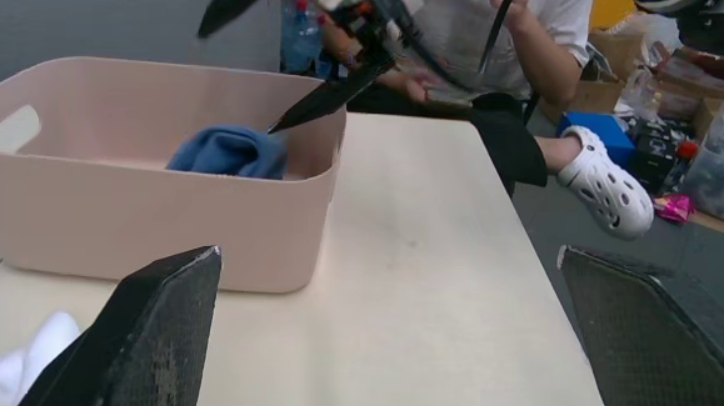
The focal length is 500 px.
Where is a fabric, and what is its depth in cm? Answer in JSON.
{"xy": [229, 150], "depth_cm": 33.8}
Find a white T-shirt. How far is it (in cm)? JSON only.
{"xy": [454, 23], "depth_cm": 102.1}
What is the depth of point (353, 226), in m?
0.404
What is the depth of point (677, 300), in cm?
6.8
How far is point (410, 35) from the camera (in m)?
0.213
